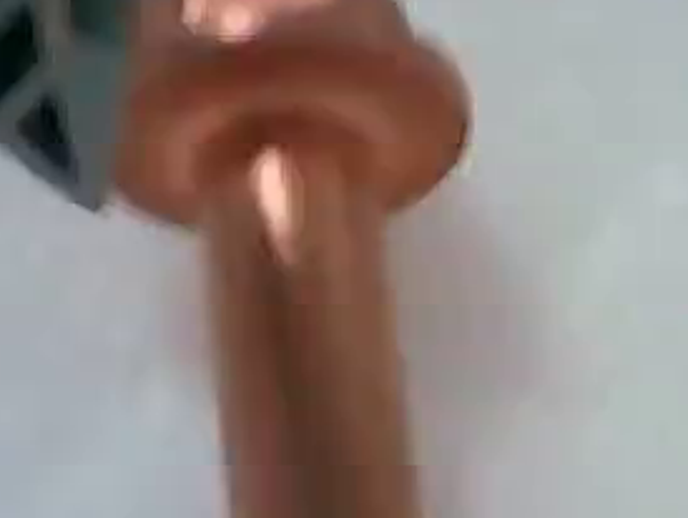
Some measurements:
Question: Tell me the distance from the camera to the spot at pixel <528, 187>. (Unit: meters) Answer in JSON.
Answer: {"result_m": 0.152}

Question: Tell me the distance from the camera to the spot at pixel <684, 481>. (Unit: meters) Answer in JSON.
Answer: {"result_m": 0.170}

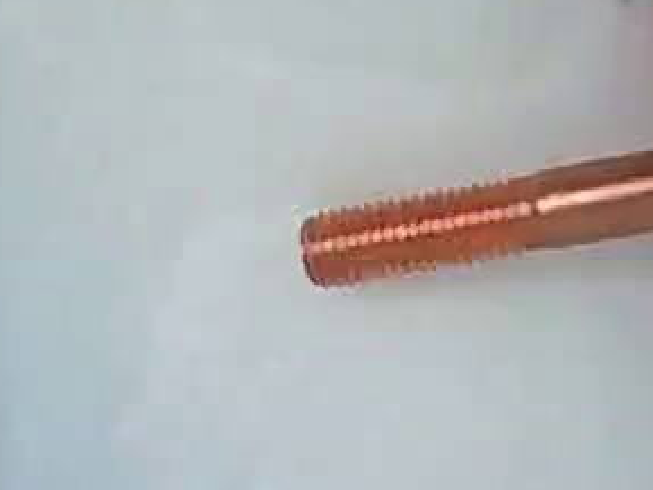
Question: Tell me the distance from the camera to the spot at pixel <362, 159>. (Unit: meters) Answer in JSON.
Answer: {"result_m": 0.269}

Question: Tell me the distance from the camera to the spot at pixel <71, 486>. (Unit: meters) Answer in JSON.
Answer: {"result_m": 0.260}

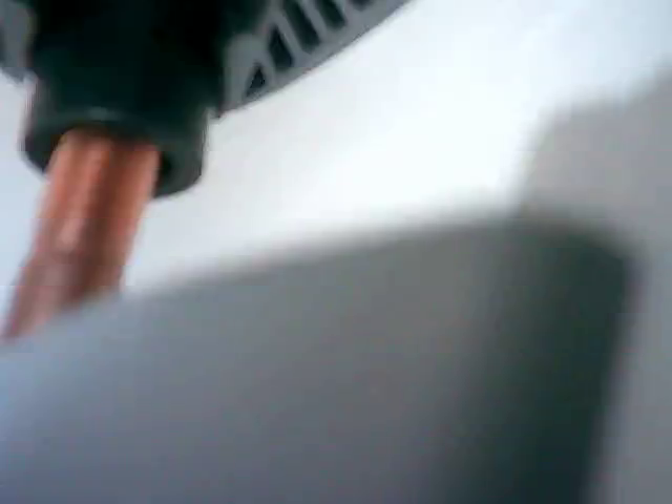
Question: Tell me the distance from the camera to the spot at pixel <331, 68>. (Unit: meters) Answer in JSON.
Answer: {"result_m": 0.283}

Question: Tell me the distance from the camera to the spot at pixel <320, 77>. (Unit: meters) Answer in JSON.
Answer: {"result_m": 0.282}

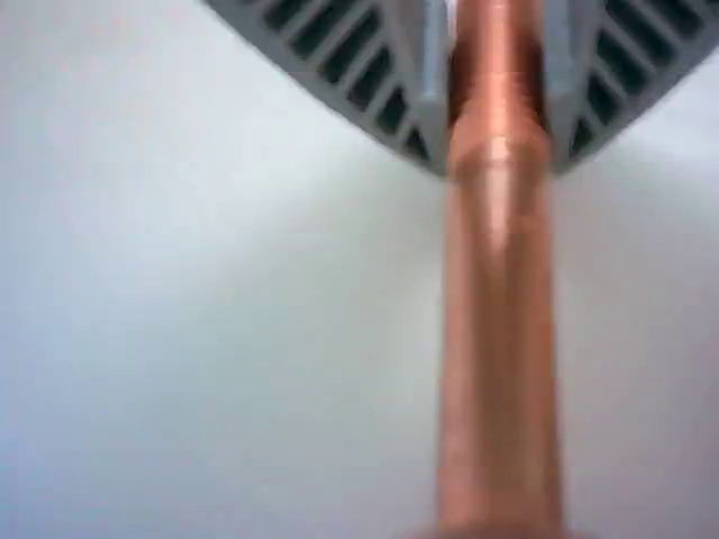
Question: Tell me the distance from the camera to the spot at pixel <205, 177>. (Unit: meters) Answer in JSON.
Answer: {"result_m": 0.132}

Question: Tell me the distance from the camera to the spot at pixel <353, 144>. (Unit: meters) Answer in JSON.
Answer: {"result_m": 0.127}

